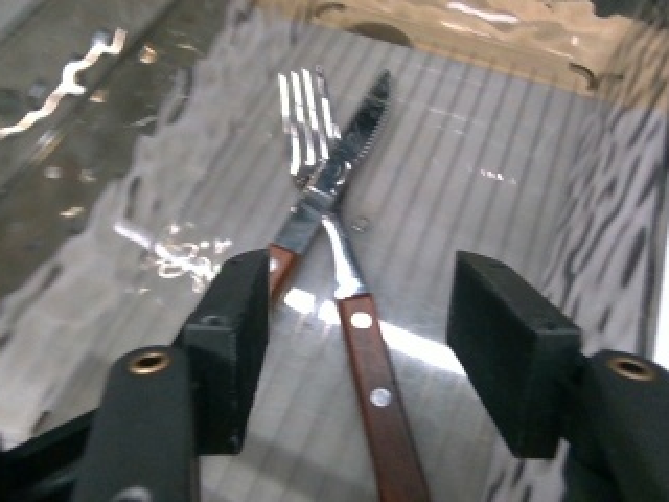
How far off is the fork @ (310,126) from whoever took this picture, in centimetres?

21.4 centimetres

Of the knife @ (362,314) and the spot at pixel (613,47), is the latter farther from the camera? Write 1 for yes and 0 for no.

1

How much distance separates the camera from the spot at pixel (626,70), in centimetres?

18.7 centimetres

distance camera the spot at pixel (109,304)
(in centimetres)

17.7 centimetres

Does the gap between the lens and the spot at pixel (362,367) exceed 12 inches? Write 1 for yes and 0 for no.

0

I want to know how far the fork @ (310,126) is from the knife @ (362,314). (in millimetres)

96 millimetres

